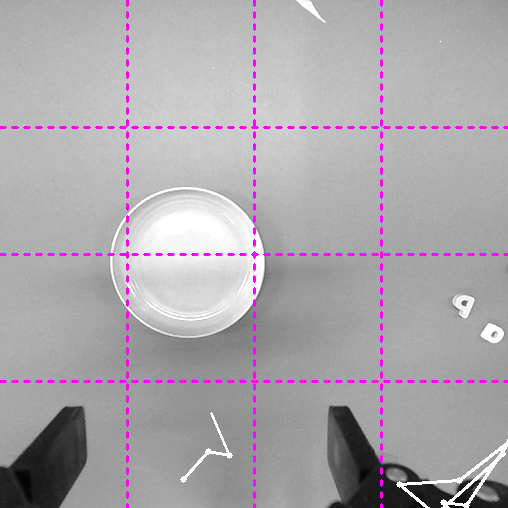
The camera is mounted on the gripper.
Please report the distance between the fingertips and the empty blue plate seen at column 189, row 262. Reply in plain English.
Around 390 mm to the empty blue plate seen at column 189, row 262.
